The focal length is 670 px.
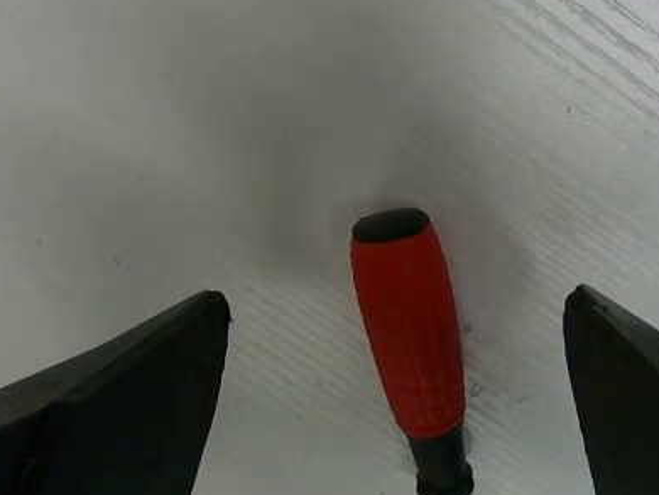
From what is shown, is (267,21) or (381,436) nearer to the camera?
(267,21)

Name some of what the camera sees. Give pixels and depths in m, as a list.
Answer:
- red-handled screwdriver (411, 323): 0.156 m

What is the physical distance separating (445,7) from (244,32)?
48 millimetres

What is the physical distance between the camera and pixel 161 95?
0.551 ft

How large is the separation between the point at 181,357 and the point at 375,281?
4.9cm

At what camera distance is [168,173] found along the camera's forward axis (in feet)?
0.571

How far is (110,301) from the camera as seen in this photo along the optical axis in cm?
18.9

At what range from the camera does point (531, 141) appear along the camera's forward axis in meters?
0.155

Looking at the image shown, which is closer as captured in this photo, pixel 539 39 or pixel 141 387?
pixel 141 387

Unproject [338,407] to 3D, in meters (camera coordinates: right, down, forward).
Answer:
(0.003, 0.044, 0.189)

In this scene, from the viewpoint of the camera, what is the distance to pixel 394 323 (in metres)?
0.156

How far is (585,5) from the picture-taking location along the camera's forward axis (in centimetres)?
14.3

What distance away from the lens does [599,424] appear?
116 mm

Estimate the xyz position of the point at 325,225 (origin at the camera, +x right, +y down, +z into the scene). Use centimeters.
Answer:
(-0.1, -0.6, 17.1)

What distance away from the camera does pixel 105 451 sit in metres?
0.097

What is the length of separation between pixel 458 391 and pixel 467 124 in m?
0.066

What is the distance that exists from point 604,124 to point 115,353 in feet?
0.379
